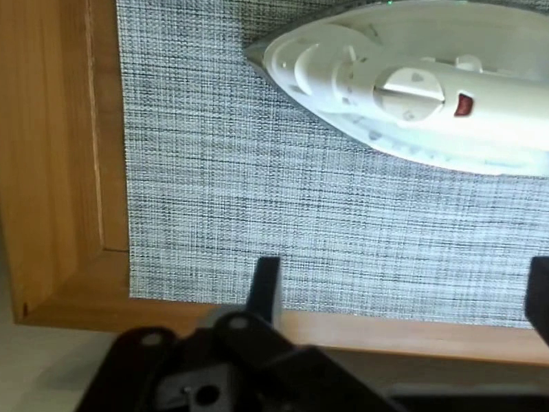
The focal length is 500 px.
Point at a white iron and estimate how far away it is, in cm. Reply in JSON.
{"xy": [475, 87], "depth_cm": 24.4}
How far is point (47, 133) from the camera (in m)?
0.377
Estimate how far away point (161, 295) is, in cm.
42.7
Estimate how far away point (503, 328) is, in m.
0.442
